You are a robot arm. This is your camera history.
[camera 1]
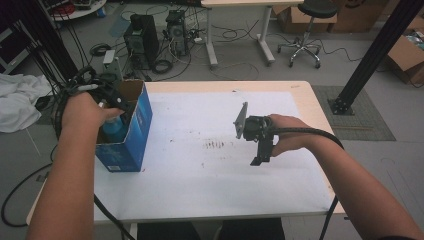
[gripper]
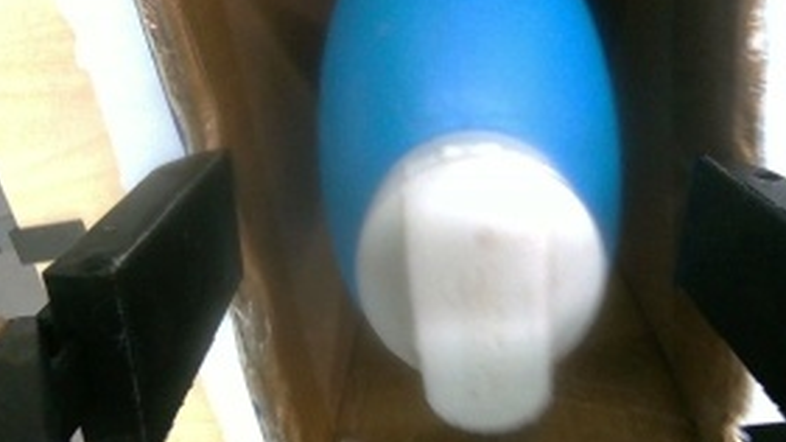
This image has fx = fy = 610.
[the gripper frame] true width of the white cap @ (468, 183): 3.1 cm
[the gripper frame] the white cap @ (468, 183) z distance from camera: 7.2 cm
